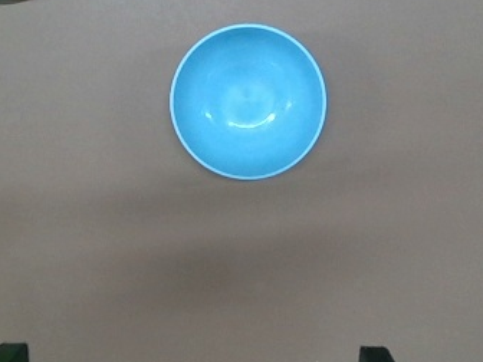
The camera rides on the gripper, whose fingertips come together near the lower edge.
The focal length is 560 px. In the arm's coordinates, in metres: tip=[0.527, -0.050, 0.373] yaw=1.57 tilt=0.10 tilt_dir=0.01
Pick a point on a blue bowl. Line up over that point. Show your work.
Blue bowl: pixel (247, 95)
Going straight down, the gripper lands at: (220, 142)
Offset right in the image ≈ 0.027 m
Offset up in the image ≈ 0.043 m
Image right, in the arm's axes = (cos(yaw), sin(yaw)) = (cos(1.57), sin(1.57)) = (0.001, 1.000)
Image up, in the arm's axes = (-sin(yaw), cos(yaw)) = (-1.000, 0.001)
Move = offset right × image right + offset up × image up = 0.027 × (0.001, 1.000) + 0.043 × (-1.000, 0.001) = (-0.043, 0.027) m
Target = tip + move = (0.527, -0.050) + (-0.043, 0.027) = (0.484, -0.023) m
Distance to move = √((-0.043)² + 0.027²) = 0.051 m
Lined up before the move (within 0.02 m)? 0.051 ≥ 0.02, so no
